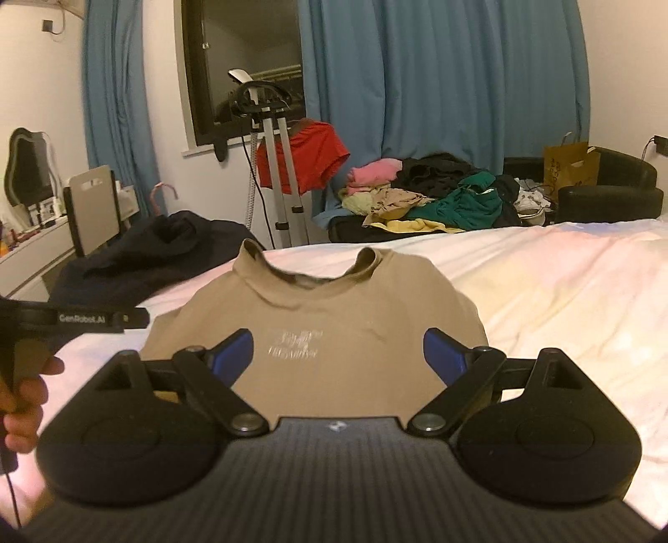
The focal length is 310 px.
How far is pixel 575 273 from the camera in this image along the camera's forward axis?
410mm

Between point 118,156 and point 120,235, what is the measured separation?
0.554m

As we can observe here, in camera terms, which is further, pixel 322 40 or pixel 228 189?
pixel 228 189

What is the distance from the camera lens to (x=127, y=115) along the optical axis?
135.8 centimetres

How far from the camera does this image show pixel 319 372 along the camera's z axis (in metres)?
0.313

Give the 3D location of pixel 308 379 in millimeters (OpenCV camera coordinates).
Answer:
(-33, 125, 305)

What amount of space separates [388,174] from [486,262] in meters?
0.930

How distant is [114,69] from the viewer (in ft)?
4.003

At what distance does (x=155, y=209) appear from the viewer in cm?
158.9

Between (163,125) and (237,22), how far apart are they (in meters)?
0.750

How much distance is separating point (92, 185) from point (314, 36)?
1223 millimetres

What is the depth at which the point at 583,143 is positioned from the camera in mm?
1046

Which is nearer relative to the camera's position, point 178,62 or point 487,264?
point 487,264

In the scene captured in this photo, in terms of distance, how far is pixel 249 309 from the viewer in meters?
0.425

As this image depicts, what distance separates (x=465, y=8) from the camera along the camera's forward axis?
1063mm

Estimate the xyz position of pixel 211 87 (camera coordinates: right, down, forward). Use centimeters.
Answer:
(-76.6, -102.4, 152.5)

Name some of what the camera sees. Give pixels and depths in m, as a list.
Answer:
- tan T-shirt [317, 300]: 0.436 m

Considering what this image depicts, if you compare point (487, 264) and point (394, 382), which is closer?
point (394, 382)
